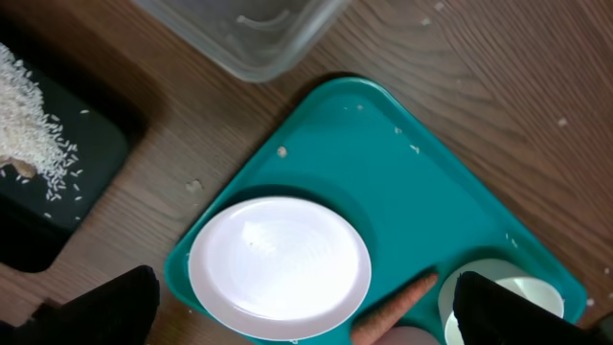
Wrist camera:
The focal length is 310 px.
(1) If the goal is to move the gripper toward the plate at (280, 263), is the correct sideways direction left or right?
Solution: Left
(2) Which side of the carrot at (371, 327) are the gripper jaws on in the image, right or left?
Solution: Left
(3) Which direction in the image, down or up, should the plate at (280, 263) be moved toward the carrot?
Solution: Down
